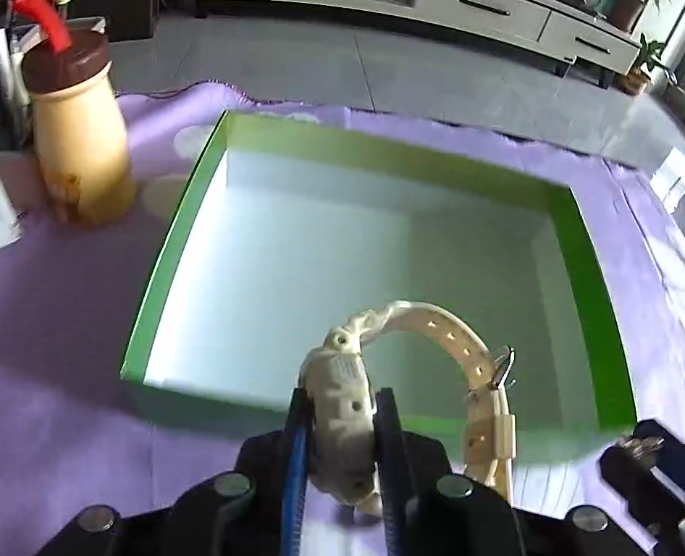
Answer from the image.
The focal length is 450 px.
What is the distance between the camera and the cream watch located at (341, 407)? (in centimeters) -> 10.6 cm.
which one is more distant the spot at (387, 444) or the spot at (539, 209) -> The spot at (539, 209).
Find out if the spot at (32, 526) is farther than 7 cm from the camera -> Yep.
